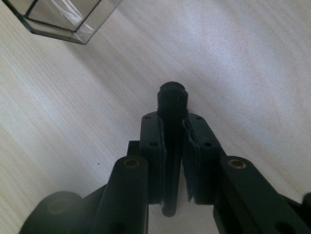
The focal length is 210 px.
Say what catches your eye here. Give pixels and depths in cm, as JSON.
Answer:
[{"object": "slim black rod", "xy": [171, 97], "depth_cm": 8.8}]

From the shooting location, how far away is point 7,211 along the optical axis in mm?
153

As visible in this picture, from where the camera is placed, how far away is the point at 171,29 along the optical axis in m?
0.113

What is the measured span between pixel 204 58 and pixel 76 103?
0.263 feet

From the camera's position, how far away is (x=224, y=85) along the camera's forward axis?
11.3 cm

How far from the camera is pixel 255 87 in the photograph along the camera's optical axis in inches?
4.35

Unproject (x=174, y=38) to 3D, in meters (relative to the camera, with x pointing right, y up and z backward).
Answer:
(0.010, 0.042, -0.114)

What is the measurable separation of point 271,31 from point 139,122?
83 millimetres

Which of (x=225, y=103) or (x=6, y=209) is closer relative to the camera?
(x=225, y=103)

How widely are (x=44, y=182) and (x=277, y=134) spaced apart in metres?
0.149

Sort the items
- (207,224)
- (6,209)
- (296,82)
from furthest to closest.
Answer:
(6,209)
(207,224)
(296,82)

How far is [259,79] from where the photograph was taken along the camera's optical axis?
0.359 feet

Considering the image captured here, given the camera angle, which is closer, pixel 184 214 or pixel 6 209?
pixel 184 214

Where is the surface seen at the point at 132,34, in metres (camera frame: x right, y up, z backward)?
(-0.013, 0.046, -0.117)

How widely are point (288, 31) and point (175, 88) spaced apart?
0.065 meters

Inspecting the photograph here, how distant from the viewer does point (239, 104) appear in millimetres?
113

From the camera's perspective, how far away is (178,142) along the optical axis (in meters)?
0.093

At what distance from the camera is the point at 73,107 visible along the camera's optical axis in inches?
5.14
